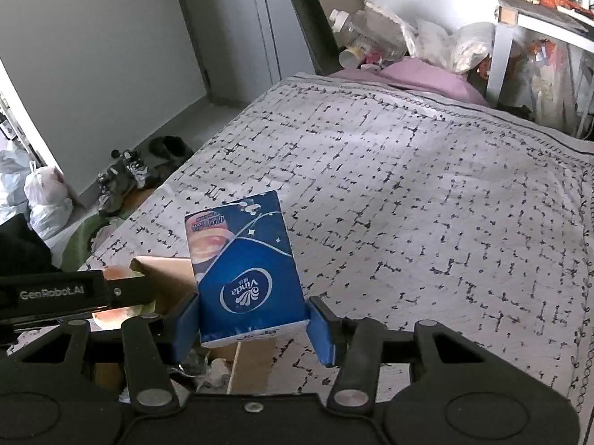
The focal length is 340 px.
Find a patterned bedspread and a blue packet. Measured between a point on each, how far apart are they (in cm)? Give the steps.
Patterned bedspread: at (422, 205), depth ≈ 42.1 cm
Blue packet: at (239, 247), depth ≈ 14.5 cm
Gap across the image ≈ 23.9 cm
Depth gap = 42.1 - 14.5 = 27.6 cm
Distance = √(gap across the image² + depth gap²) = √(23.9² + 27.6²) = 36.5 cm
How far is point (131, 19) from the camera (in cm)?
125.7
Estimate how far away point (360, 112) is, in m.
0.607
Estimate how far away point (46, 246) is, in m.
1.213
